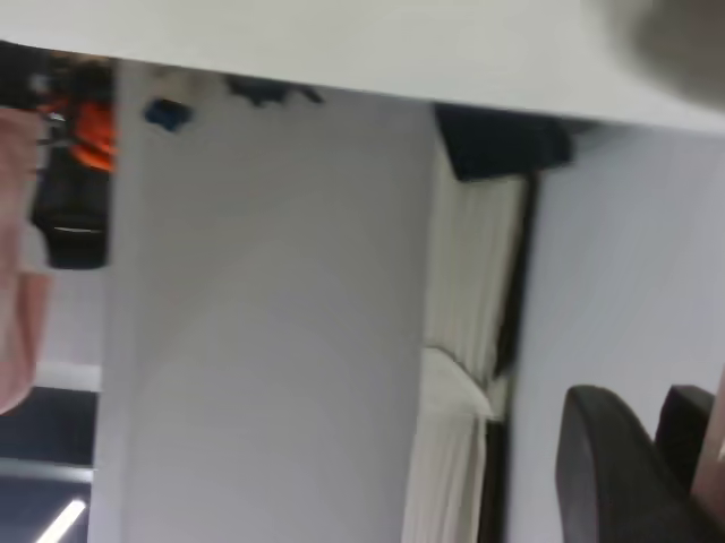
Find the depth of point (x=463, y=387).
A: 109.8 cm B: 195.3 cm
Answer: A: 109.8 cm
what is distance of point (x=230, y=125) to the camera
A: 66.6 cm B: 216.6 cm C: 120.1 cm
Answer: C: 120.1 cm
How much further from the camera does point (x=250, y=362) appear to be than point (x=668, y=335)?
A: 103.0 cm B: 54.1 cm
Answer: B: 54.1 cm
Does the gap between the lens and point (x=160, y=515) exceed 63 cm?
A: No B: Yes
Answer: B: Yes
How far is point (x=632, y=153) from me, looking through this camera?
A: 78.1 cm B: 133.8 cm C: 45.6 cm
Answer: A: 78.1 cm
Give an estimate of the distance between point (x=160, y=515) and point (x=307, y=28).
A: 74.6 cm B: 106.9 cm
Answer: B: 106.9 cm
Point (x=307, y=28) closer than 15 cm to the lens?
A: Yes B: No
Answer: B: No
